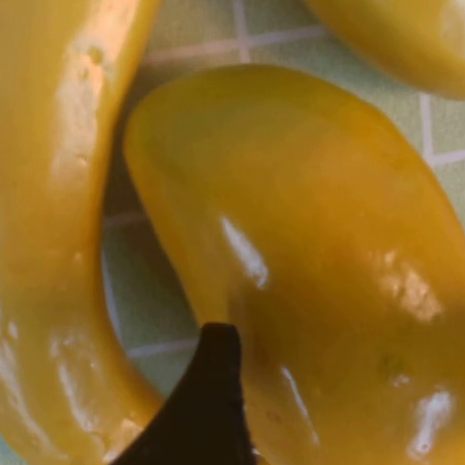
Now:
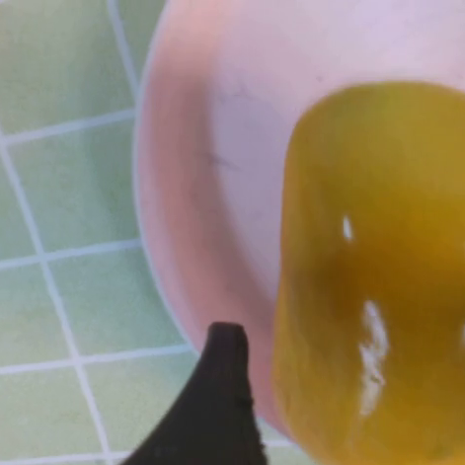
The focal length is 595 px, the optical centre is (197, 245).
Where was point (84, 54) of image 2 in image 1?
out of view
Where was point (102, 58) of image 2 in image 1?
out of view
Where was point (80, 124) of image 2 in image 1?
out of view
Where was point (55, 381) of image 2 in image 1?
out of view
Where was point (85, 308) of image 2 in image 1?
out of view
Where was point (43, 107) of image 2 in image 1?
out of view
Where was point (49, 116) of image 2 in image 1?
out of view
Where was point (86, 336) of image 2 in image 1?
out of view
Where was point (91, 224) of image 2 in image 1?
out of view
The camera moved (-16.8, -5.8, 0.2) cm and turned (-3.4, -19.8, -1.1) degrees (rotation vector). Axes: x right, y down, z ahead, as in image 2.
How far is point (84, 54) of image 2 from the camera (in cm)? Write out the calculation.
Same point in image 1: out of view, so can't triangulate
Depth by eye ≈ 18.3 cm
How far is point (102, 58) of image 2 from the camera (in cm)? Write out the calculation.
Same point in image 1: out of view, so can't triangulate
Depth by eye ≈ 18.2 cm
